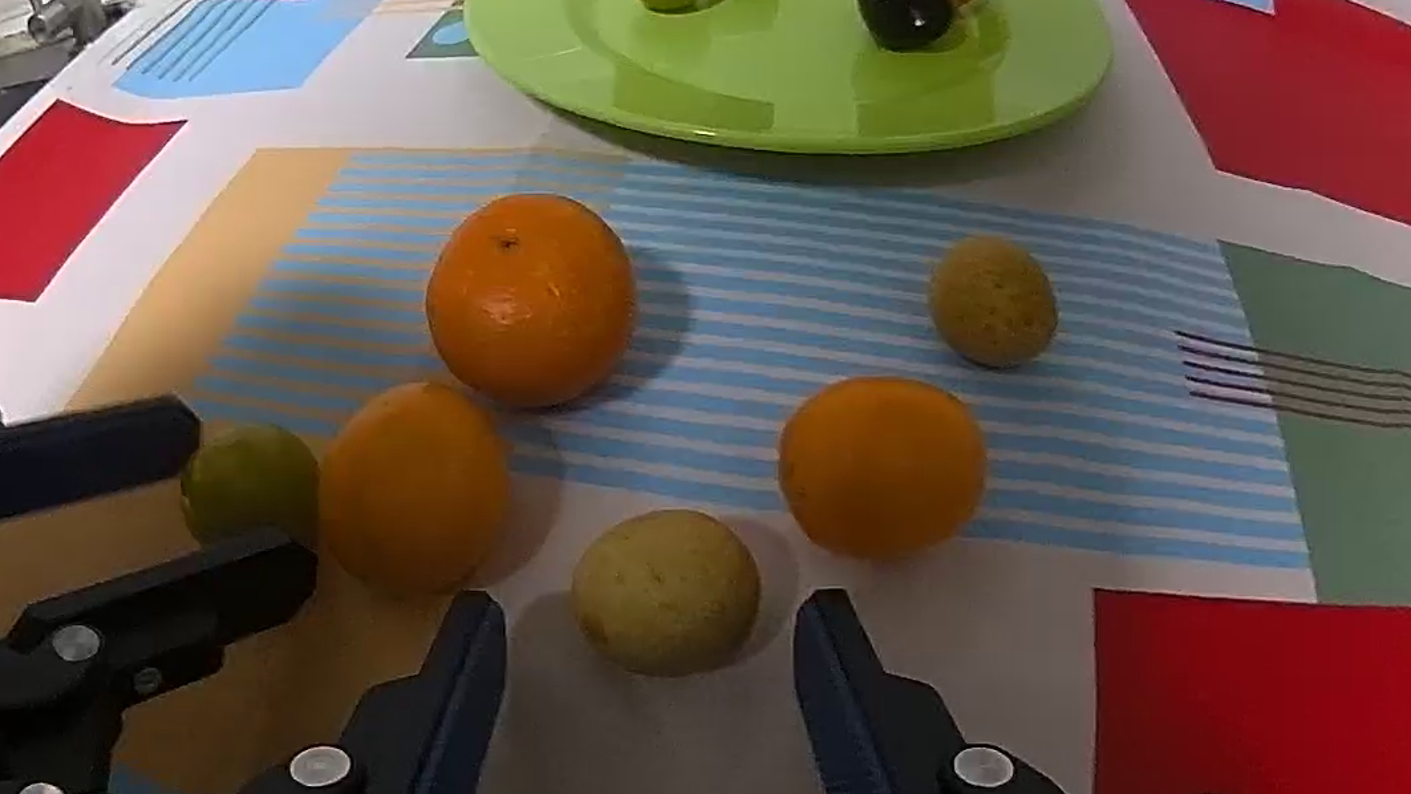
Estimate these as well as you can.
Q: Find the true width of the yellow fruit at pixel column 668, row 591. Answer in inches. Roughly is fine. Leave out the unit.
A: 1
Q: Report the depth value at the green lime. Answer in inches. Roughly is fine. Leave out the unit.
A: 5
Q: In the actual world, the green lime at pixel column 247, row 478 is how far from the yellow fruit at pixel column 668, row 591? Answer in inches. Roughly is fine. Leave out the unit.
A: 3
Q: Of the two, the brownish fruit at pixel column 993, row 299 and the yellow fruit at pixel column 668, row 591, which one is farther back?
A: brownish fruit
